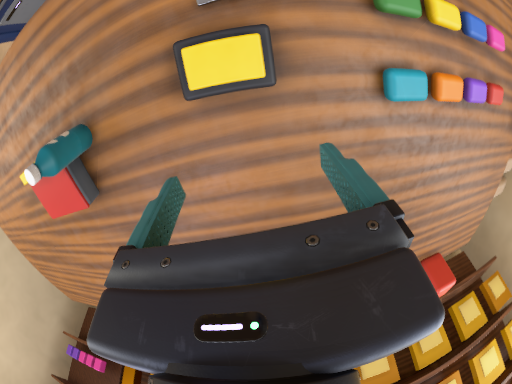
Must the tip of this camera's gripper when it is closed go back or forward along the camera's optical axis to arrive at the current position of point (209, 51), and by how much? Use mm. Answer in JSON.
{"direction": "forward", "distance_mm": 49}

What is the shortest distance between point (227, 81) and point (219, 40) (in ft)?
0.181

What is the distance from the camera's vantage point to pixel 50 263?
0.602m

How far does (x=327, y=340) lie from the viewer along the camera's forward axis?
34 mm

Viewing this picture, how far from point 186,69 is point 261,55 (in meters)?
0.095

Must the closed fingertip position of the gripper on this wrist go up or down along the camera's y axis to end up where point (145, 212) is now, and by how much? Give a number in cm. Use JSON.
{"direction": "down", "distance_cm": 3.0}

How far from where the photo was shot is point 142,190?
0.380 meters

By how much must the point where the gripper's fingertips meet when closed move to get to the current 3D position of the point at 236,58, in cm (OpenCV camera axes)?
(-1.8, -14.6, 5.7)

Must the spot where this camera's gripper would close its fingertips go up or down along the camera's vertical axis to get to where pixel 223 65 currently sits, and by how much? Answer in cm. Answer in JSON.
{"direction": "up", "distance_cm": 13.9}

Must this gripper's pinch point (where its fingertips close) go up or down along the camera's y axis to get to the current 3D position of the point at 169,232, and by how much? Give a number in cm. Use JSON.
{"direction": "down", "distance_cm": 4.3}

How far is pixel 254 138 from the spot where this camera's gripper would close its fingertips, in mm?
193

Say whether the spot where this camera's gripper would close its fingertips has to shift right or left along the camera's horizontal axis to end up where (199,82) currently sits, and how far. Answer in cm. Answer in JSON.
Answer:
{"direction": "left", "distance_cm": 6.5}

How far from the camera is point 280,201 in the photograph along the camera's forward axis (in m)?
0.410

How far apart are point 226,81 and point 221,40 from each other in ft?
0.179

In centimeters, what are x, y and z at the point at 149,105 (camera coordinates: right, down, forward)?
(-17.7, -14.4, 28.4)

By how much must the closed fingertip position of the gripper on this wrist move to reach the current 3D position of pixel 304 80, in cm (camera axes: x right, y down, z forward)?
(8.1, -15.7, 12.4)

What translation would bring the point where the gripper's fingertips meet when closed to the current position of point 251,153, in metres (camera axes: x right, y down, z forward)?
(-0.002, -0.050, 0.195)

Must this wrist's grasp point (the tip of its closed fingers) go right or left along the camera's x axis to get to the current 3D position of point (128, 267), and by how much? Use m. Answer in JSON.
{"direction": "left", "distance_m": 0.044}

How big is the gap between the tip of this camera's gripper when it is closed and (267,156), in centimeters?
20.6

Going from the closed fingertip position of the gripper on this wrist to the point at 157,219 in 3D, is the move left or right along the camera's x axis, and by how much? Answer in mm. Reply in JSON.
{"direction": "left", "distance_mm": 54}
